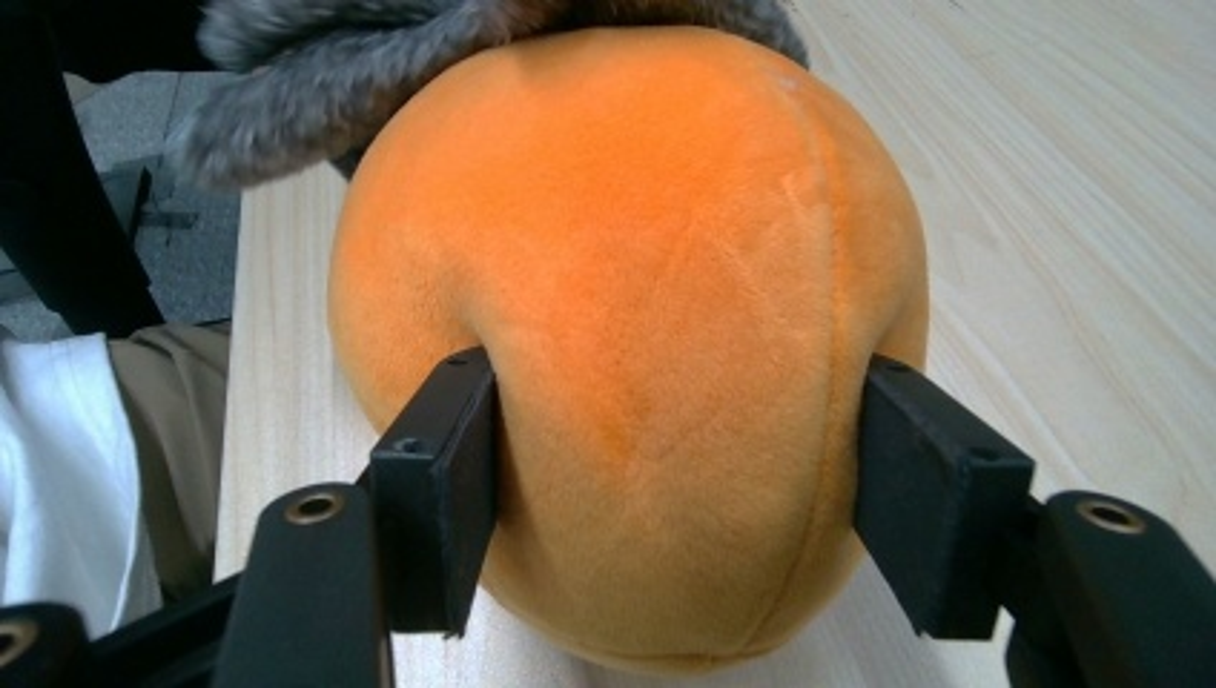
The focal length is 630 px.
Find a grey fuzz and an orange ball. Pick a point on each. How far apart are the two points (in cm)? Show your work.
Grey fuzz: pixel (331, 73), depth ≈ 12.8 cm
Orange ball: pixel (646, 288), depth ≈ 7.9 cm
Offset across the image ≈ 7.9 cm
Depth offset = 12.8 - 7.9 = 4.9 cm
Total distance = √(offset across the image² + depth offset²) = √(7.9² + 4.9²) = 9.3 cm
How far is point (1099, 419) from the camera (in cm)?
18.0
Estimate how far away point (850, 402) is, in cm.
8.1
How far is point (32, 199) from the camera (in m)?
0.347
